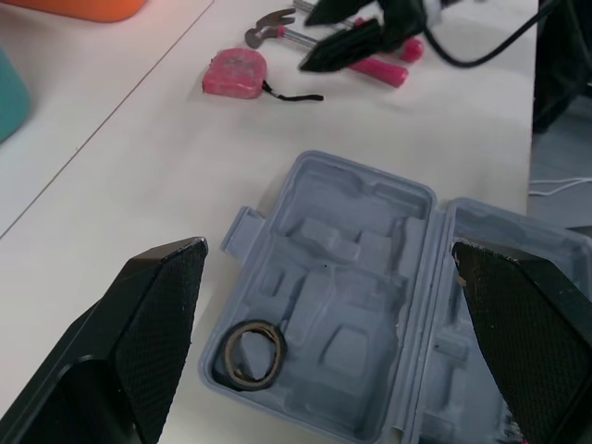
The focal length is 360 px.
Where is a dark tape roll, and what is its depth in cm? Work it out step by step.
Pixel: (241, 381)
Opposite edges: (250, 320), (259, 390)
Size in pixels = √((259 − 250)² + (390 − 320)²) = 71 px
Physical size ≈ 4.4 cm
Distance = focal length × physical size ÷ size in pixels = 360 × 4.4 ÷ 71 = 22.3 cm
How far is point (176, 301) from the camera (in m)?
0.079
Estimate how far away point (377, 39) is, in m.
0.279
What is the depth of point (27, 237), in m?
0.294
